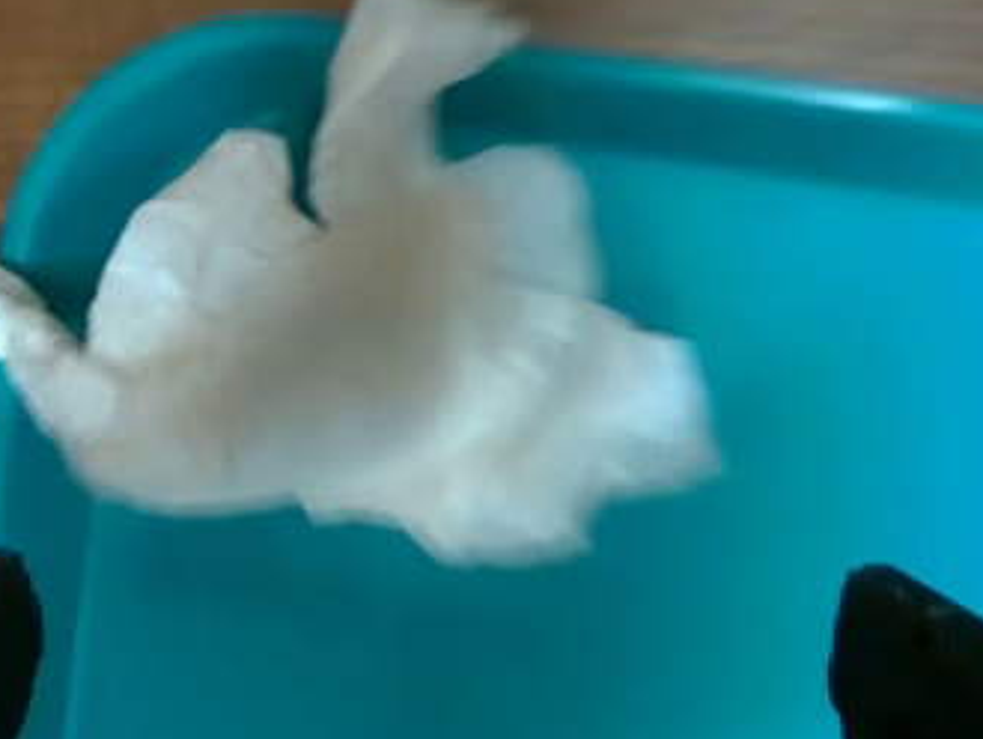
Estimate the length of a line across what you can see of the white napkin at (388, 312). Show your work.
Real size: about 8.9 cm
Opposite edges: (94, 486), (584, 197)
Size in pixels = sqrt((584 - 94)^2 + (486 - 197)^2) = 569 px
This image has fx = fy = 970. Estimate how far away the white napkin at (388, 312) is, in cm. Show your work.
Depth = focal length * real size / size in pixels = 970 * 8.9 / 569 = 15.2 cm
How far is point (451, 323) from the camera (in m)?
0.14
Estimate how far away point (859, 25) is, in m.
0.17
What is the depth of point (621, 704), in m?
0.18
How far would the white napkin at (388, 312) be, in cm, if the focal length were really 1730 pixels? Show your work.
Depth = focal length * real size / size in pixels = 1730 * 8.9 / 569 = 27.1 cm
